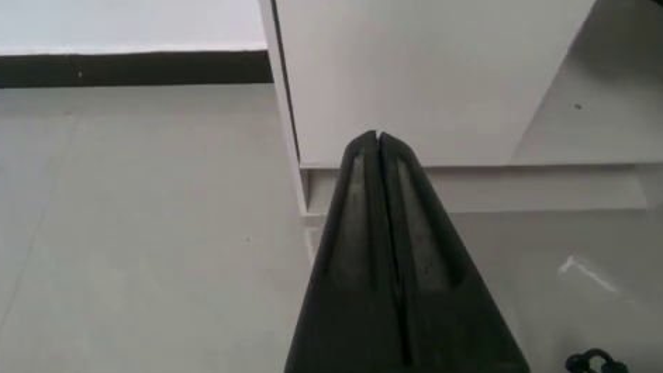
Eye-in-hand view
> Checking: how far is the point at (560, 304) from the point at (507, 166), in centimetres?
Close to 21.2 cm.
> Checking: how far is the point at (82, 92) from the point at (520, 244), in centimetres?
Close to 78.5 cm.
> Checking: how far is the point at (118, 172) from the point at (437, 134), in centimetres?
Close to 51.8 cm.
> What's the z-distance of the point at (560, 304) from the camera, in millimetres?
Around 634 mm.
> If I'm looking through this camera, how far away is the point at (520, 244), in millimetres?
677 mm or so.
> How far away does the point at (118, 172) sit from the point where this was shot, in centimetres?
Its depth is about 74.8 cm.
